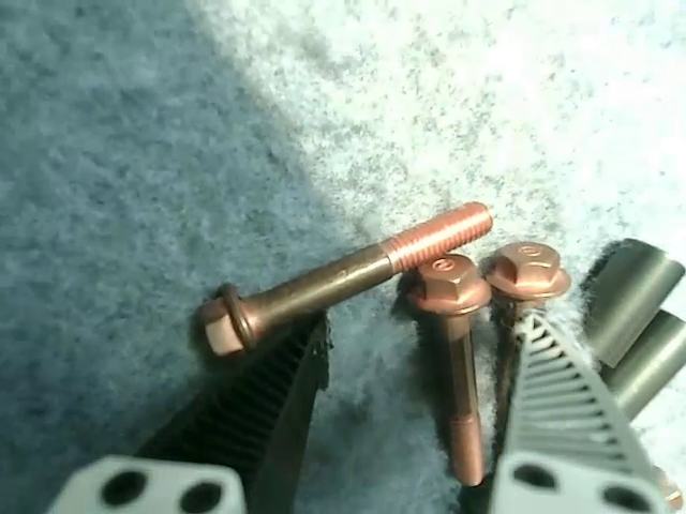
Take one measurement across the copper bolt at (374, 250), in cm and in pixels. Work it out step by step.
Actual span ≈ 7.3 cm
Endpoints: (206, 332), (475, 202)
Span in the image = √((475 - 206)² + (332 - 202)²) = 299 px
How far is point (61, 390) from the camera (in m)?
0.112
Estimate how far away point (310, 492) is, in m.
0.138
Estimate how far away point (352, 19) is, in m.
0.107
